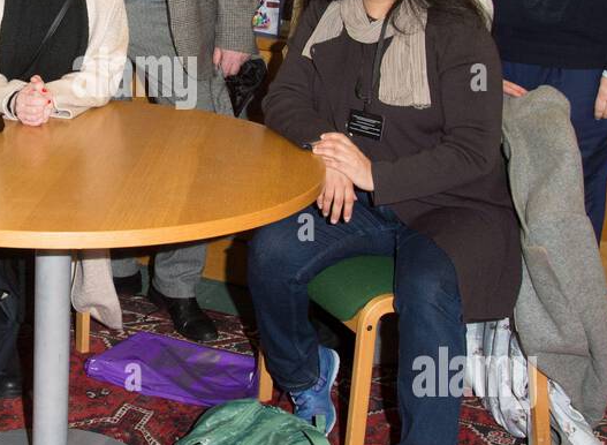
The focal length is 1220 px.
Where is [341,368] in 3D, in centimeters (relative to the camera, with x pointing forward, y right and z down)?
(342, 10, 40)

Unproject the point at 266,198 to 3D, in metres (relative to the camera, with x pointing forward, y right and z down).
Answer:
(2.24, -0.07, -0.04)

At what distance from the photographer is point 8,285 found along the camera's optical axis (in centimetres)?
299

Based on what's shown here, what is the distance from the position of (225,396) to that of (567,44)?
1266 millimetres

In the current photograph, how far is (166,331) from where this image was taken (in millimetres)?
3537

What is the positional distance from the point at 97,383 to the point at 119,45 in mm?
904

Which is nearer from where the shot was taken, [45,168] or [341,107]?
[45,168]

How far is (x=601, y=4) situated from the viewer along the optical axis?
10.6 feet

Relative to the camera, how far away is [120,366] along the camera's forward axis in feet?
10.6

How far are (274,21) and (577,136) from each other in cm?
108

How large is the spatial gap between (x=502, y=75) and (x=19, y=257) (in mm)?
1276

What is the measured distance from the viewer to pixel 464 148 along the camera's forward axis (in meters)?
2.68

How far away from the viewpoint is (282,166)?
8.15ft

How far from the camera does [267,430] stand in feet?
9.17

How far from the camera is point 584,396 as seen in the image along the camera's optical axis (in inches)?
114

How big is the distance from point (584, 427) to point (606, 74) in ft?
2.97

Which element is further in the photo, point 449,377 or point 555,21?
point 555,21

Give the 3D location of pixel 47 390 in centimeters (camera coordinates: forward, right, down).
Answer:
(257, -54, 36)

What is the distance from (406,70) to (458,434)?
0.89 m

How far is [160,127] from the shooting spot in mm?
2722
